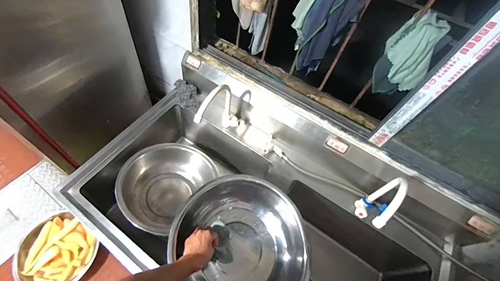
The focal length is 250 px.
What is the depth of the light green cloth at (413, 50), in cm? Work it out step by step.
Endpoints: (431, 10), (391, 83)
Physical size ≈ 22.6 cm
Apparent size = √((431 - 391)² + (83 - 10)²) = 83 px
Distance from the camera = focal length × physical size / apparent size = 250 × 22.6 / 83 = 68.1 cm
